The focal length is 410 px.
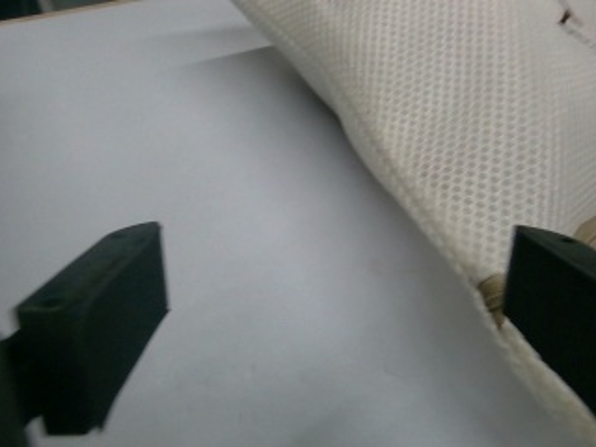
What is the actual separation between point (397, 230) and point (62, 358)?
165 millimetres

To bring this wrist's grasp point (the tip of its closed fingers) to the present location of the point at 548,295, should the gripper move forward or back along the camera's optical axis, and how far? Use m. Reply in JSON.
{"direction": "back", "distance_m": 0.032}

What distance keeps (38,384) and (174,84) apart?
0.26 metres

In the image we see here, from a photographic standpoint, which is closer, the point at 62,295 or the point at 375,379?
the point at 62,295

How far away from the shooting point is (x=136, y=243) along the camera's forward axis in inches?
3.25

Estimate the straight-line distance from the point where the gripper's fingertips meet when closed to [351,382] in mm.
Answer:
63

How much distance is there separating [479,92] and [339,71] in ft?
0.21

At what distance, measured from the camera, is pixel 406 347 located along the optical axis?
159 mm

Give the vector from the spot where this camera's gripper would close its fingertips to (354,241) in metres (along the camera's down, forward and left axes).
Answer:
(0.001, 0.080, -0.018)

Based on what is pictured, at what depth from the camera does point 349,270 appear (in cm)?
18.2

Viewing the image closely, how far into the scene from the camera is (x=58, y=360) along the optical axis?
6.0 centimetres

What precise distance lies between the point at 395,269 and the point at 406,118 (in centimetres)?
6.8

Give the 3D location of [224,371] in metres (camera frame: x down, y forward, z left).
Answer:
(0.055, 0.151, 0.027)

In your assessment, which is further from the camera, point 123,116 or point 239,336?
point 123,116

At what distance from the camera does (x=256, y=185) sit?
220mm

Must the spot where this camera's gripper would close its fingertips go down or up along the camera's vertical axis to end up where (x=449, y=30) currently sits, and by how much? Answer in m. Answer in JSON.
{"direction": "up", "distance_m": 0.097}

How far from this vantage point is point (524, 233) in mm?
88

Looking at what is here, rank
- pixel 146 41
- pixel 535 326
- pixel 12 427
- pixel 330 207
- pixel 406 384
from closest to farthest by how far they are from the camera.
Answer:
pixel 12 427
pixel 535 326
pixel 406 384
pixel 330 207
pixel 146 41

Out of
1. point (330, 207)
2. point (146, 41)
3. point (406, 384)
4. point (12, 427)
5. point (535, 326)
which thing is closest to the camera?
point (12, 427)

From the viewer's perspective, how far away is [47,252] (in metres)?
0.19

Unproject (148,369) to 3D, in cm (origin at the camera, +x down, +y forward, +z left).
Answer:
(5.5, 15.0, 5.6)

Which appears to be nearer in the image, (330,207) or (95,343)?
(95,343)

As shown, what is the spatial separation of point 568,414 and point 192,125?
0.23m

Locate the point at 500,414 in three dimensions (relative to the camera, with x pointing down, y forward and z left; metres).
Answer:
(0.068, 0.144, -0.072)

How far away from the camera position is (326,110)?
27.0cm

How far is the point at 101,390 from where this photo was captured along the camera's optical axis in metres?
0.07

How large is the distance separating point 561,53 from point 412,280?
0.13 meters
